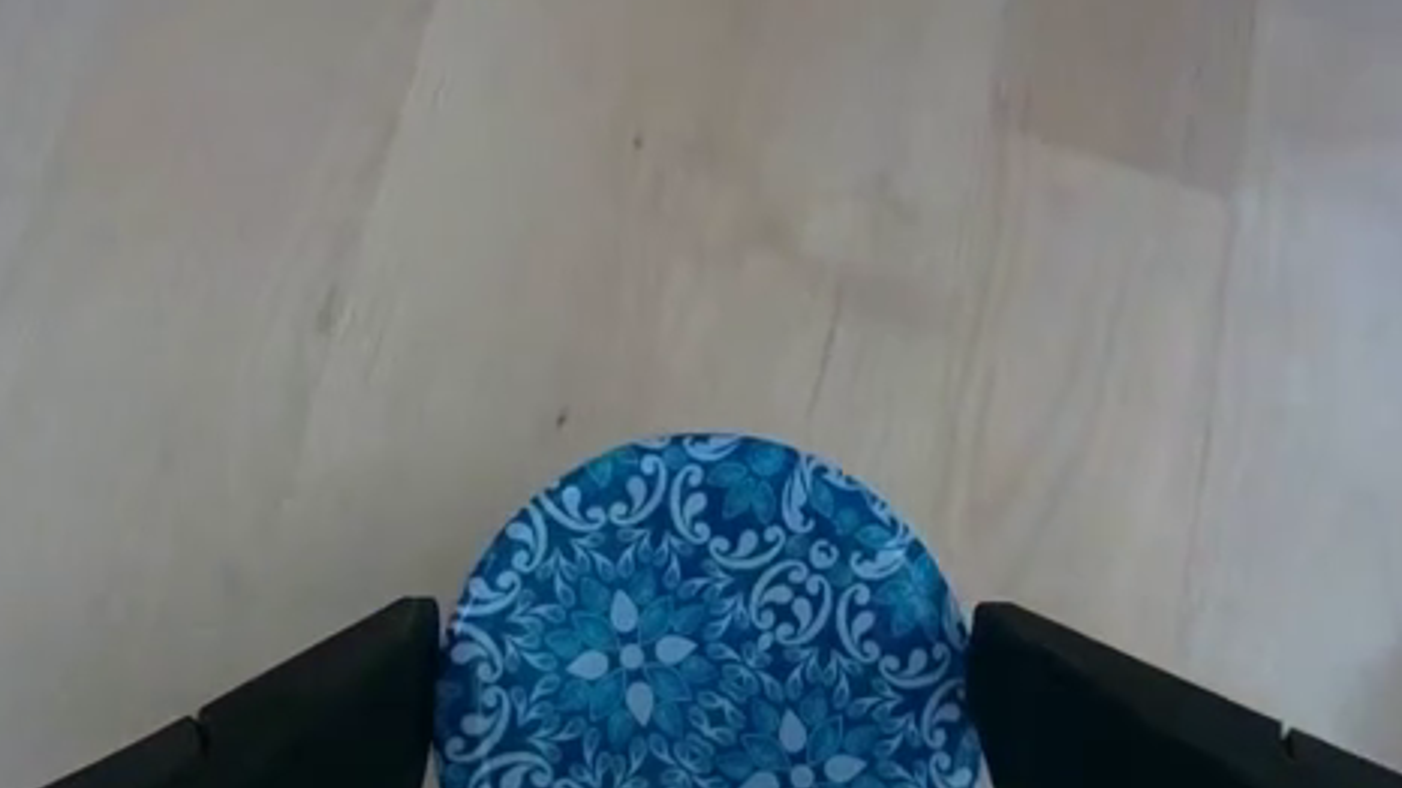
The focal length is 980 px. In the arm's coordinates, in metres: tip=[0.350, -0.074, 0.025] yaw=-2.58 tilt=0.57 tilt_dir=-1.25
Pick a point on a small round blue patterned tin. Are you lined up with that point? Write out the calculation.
Small round blue patterned tin: pixel (711, 762)
Spot straight below the gripper: (700, 642)
Error right in the picture ≈ 0.000 m
Error up in the picture ≈ -0.013 m
Picture right, in the arm's axes = (cos(yaw), sin(yaw)) = (cos(-2.58), sin(-2.58)) = (-0.846, -0.533)
Picture up, in the arm's axes = (-sin(yaw), cos(yaw)) = (0.533, -0.846)
Move = error right × picture right + error up × picture up = 0.000 × (-0.846, -0.533) + (-0.013) × (0.533, -0.846) = (-0.007, 0.011) m
Goal = tip + move = (0.350, -0.074) + (-0.007, 0.011) = (0.343, -0.063) m
Distance to move = √((-0.007)² + 0.011²) = 0.013 m
Lined up (within 0.02 m)? 0.013 < 0.02, so yes
